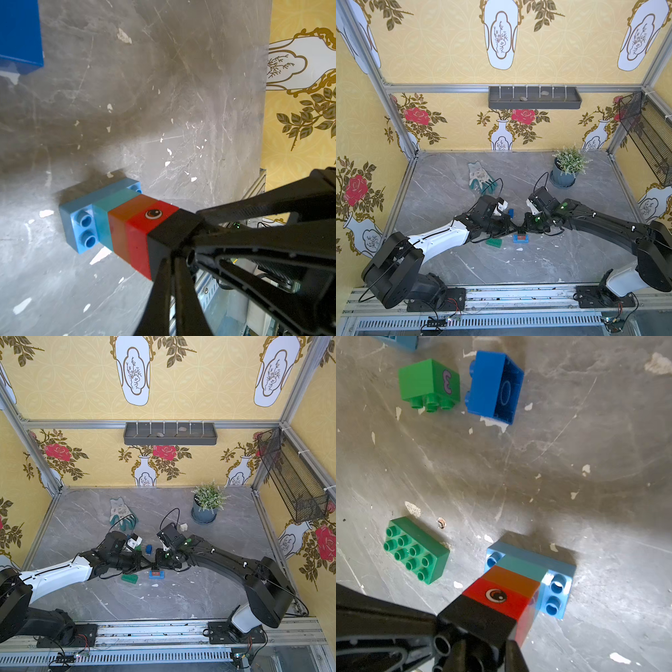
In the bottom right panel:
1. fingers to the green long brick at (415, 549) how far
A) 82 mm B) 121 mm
B) 121 mm
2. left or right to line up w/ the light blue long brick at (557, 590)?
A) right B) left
A) right
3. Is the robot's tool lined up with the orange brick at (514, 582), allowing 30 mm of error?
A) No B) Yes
B) Yes
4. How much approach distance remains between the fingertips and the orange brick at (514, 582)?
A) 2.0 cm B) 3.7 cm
B) 3.7 cm
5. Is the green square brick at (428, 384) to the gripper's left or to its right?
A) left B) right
A) left
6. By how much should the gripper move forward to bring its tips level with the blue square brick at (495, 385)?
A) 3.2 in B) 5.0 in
A) 3.2 in
